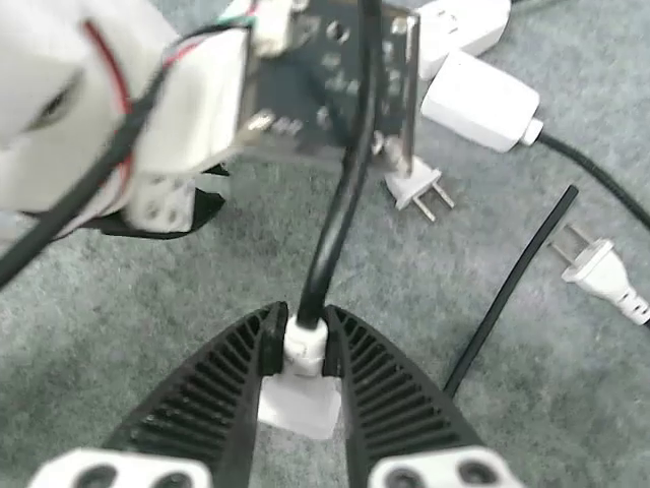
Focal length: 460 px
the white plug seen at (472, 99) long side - 58 millimeters
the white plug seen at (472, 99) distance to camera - 218 millimeters
